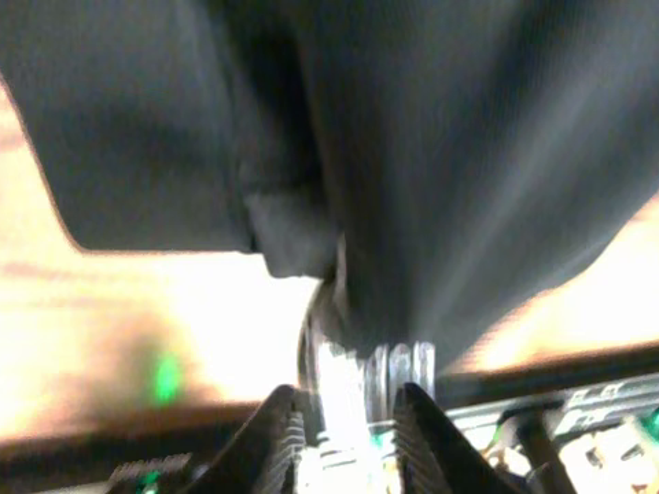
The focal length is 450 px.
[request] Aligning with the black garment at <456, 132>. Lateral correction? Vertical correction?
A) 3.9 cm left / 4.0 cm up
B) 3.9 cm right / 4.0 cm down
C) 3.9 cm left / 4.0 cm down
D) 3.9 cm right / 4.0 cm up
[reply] D) 3.9 cm right / 4.0 cm up
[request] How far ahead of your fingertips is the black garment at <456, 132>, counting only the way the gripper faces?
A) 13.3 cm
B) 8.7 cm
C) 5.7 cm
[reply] B) 8.7 cm
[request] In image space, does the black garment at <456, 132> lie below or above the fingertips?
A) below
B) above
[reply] B) above
